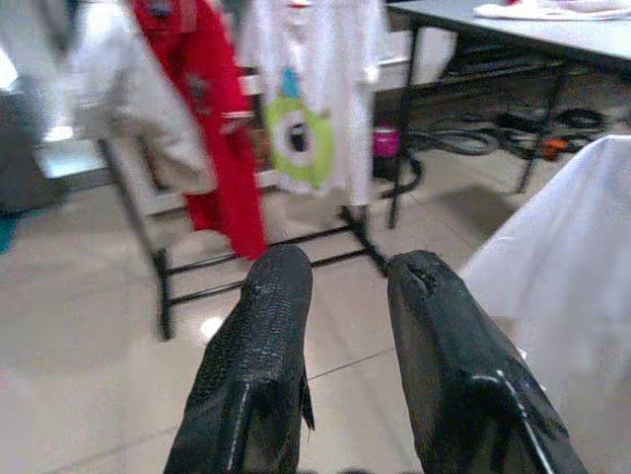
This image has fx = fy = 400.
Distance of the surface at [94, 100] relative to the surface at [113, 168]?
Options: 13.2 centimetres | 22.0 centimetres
22.0 centimetres
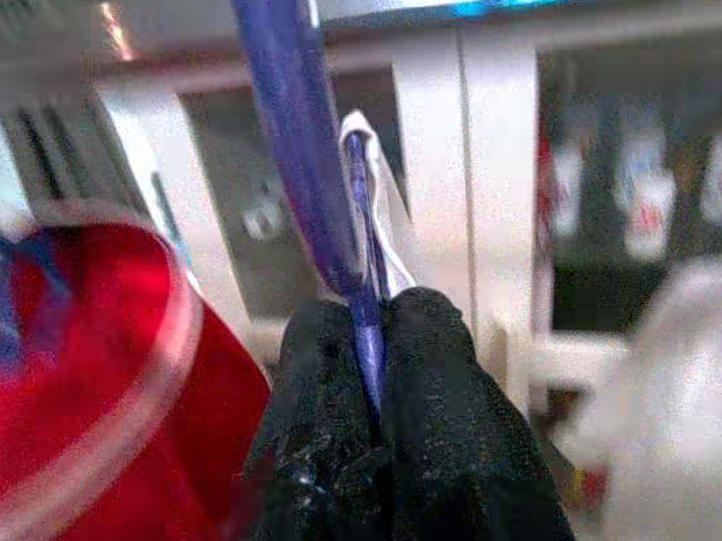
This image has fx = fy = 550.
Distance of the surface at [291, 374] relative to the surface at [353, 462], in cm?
1.6 centimetres
